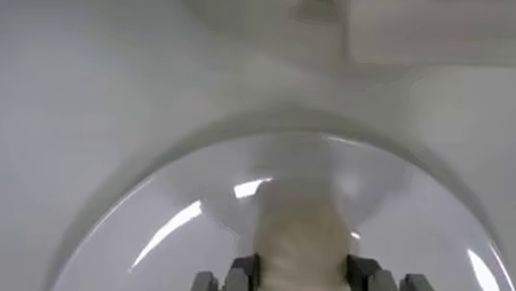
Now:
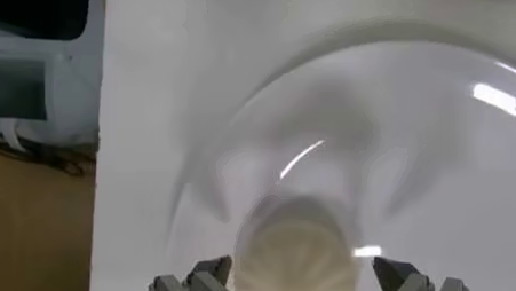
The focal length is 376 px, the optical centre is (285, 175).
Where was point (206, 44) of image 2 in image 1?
[62, 149]
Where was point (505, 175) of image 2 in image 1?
[388, 251]
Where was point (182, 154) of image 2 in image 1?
[43, 272]
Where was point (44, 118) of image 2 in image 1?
out of view
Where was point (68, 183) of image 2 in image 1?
out of view
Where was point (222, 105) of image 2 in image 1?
[85, 213]
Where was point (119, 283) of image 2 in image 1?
out of view
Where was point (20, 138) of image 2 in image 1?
out of view
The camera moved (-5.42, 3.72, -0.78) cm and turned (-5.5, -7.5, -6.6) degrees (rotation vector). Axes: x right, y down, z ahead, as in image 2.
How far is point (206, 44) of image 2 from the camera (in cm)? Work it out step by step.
In image 1: (62, 149)
Lens distortion: small
With the camera's turn undone = (62, 149) rotated by (5.5, 7.5, 6.6) degrees = (128, 94)
Parallax in x = 128 − 206 = -78 px
Pixels from centre = 128 − 285 = -157 px
Depth = (focal length × move right − pixels from centre × move ahead) ÷ parallax = (376 × (-5.42) − (-157) × (-0.78)) ÷ (-78) = (-2037.92 − 122.46) ÷ (-78) = -2160.38 ÷ (-78) = 27.7 cm
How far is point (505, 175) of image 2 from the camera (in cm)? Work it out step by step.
In image 1: (388, 251)
Lens distortion: small
With the camera's turn undone = (388, 251) rotated by (5.5, 7.5, 6.6) degrees = (433, 231)
Parallax in x = 433 − 505 = -72 px
Pixels from centre = 433 − 285 = 148 px
Depth = (focal length × move right − pixels from centre × move ahead) ÷ parallax = (376 × (-5.42) − 148 × (-0.78)) ÷ (-72) = (-2037.92 − (-115.44)) ÷ (-72) = -1922.48 ÷ (-72) = 26.7 cm
